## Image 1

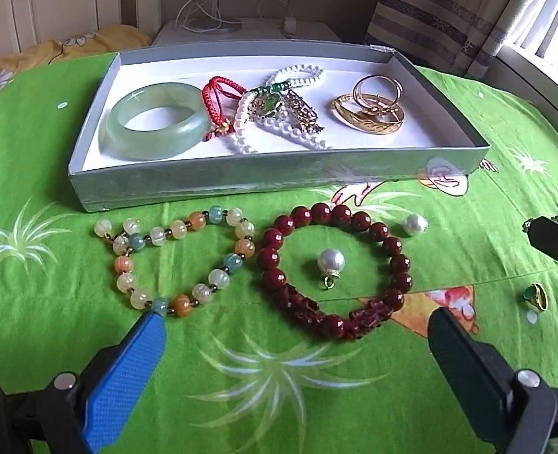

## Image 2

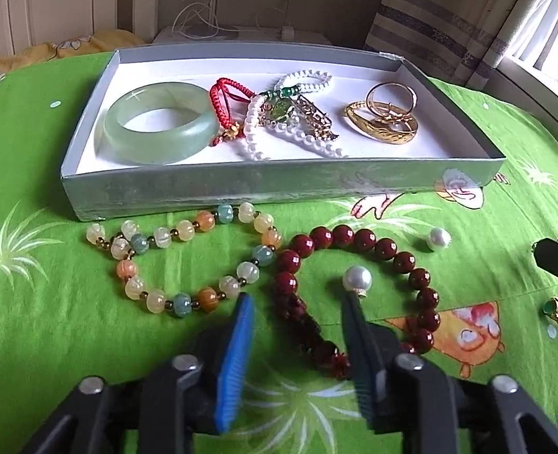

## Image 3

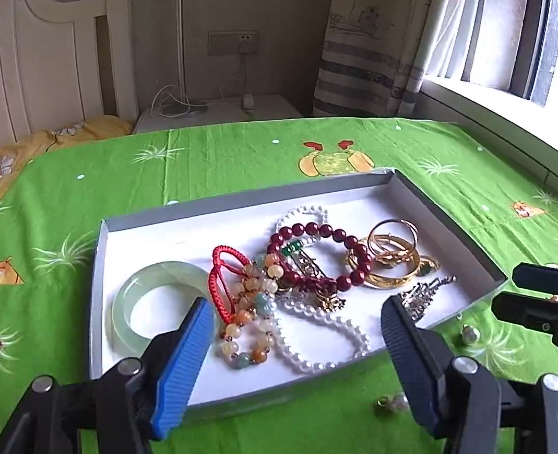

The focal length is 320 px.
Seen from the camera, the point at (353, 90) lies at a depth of 83.8 cm.
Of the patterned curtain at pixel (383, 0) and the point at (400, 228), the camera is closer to the point at (400, 228).
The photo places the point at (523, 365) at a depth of 17.4 cm.
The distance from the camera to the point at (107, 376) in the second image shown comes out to 10.4 cm.
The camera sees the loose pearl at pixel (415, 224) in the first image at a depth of 18.0 cm.
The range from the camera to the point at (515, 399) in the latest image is 5.8 cm.
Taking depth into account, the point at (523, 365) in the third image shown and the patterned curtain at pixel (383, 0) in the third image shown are 89.4 cm apart.
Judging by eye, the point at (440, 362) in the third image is 7.4 cm from the camera.
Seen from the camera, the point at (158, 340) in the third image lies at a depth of 8.9 cm.
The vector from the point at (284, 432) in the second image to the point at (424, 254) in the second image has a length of 12.0 cm.
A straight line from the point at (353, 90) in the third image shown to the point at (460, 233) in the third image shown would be 71.0 cm long.
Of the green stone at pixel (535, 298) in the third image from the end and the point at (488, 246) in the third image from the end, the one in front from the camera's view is the green stone at pixel (535, 298) in the third image from the end.
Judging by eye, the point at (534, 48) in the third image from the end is 48.6 cm from the camera.
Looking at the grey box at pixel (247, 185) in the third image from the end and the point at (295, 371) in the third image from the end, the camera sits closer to the point at (295, 371) in the third image from the end.
